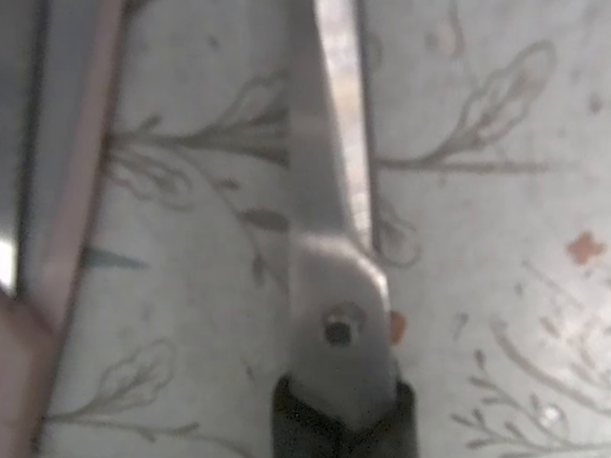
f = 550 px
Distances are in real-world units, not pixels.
> Distance of the spot at column 56, row 338 relative to the spot at column 393, row 373?
roughly 0.043 m
> Report the depth value at the spot at column 393, row 373.
It's roughly 0.069 m from the lens.
> I'd like to know the distance between the spot at column 571, row 224 and the spot at column 448, row 162.
Somewhere around 0.016 m.
> For this image, determine the depth of the spot at column 56, row 338.
About 0.071 m from the camera.
> What is the depth value of the spot at column 601, row 253?
The camera is 0.063 m from the spot at column 601, row 253.
